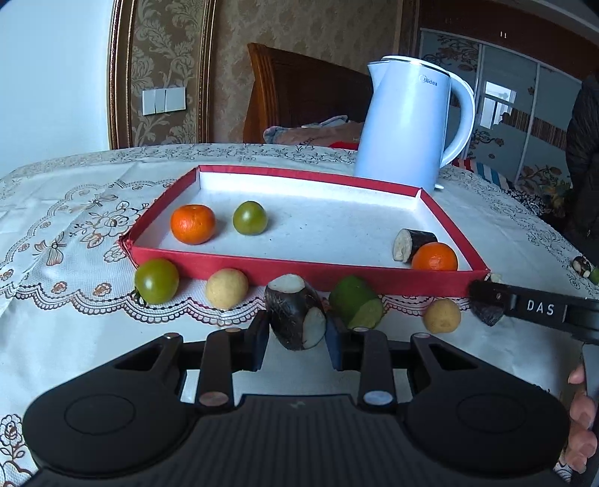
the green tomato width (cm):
3.4
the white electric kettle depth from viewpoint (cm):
37.0
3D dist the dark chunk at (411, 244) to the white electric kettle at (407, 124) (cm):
23.6
